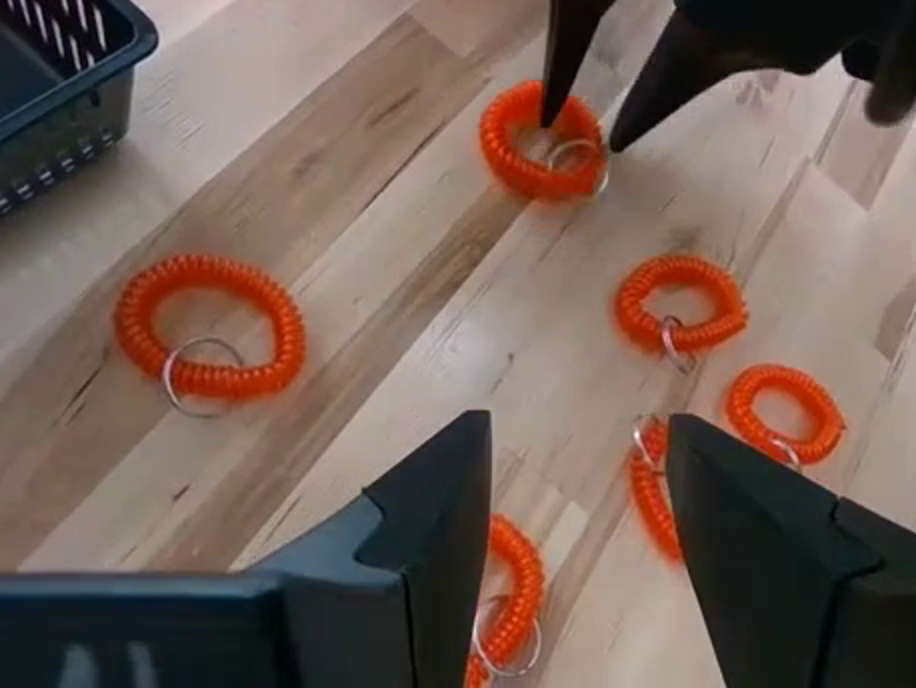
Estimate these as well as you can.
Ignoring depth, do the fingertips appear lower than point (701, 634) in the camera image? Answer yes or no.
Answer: no
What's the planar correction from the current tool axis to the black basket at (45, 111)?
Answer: left 13.2 cm / up 5.3 cm
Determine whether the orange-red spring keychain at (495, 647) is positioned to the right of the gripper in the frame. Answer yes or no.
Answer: no
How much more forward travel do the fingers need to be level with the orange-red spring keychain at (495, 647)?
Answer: around 6.5 cm
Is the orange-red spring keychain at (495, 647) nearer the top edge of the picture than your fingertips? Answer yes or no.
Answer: no
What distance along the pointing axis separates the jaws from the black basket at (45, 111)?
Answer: around 7.2 cm
